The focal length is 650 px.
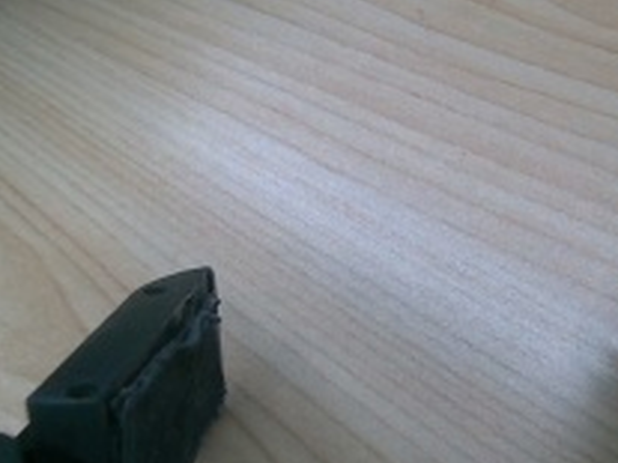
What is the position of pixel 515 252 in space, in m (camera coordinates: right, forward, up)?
(0.038, 0.115, -0.004)

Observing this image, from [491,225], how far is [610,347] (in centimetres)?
3.0

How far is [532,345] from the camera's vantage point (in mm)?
105

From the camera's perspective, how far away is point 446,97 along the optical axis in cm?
13.6

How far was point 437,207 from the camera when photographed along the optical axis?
0.121 m

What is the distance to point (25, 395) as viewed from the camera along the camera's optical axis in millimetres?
110

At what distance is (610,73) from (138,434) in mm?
121

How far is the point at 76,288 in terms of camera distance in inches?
4.71

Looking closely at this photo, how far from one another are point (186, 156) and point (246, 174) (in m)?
0.013

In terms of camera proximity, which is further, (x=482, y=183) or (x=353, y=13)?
(x=353, y=13)

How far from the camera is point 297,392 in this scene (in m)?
0.105

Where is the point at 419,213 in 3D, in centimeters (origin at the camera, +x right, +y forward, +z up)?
(2.1, 12.1, 0.3)

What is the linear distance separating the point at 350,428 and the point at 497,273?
0.038 meters

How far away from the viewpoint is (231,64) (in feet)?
0.478

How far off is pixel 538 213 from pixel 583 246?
10 mm

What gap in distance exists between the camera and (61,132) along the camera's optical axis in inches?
5.47

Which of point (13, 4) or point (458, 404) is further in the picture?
point (13, 4)

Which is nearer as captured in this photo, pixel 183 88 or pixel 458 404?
pixel 458 404

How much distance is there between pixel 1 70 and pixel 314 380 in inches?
3.91

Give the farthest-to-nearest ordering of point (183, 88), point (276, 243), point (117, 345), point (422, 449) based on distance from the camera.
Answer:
point (183, 88) > point (276, 243) > point (422, 449) > point (117, 345)

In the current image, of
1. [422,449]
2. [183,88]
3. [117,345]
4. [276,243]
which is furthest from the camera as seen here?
[183,88]

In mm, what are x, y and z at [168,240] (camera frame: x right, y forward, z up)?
(-25, 123, -2)

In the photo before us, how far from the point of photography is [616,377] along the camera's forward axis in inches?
3.96
